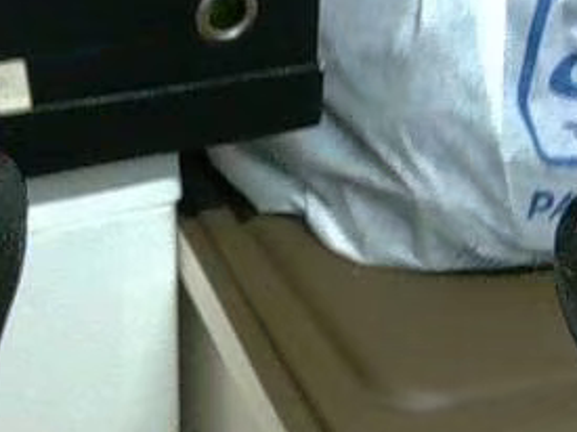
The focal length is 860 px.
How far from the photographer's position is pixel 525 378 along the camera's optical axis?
366mm

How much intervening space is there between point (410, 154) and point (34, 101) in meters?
0.177

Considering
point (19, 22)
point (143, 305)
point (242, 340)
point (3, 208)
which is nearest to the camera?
point (3, 208)

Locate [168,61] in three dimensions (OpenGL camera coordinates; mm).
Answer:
(-50, 65, -353)

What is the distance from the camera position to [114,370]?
0.448 meters

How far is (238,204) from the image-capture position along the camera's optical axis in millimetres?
485

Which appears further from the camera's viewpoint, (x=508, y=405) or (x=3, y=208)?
(x=508, y=405)

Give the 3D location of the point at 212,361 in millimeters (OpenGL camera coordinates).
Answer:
(-36, -69, -413)

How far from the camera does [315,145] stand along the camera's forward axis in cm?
44.7

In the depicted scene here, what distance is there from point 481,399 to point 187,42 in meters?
0.187

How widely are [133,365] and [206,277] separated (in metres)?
0.084

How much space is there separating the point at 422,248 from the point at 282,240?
0.243ft

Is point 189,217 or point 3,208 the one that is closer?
point 3,208

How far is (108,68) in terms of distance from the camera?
0.343 meters

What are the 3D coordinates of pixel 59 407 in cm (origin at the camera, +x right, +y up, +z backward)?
(-11.9, -10.0, -44.7)

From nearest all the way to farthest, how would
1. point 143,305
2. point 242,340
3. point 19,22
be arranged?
1. point 19,22
2. point 242,340
3. point 143,305

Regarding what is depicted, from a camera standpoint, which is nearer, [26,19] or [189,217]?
[26,19]

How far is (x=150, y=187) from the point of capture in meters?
0.397

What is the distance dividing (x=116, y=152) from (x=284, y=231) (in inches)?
5.04

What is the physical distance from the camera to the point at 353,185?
0.439 metres

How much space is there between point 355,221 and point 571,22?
0.143 metres

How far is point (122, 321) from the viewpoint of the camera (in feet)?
1.424

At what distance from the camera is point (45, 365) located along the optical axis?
42.8 centimetres
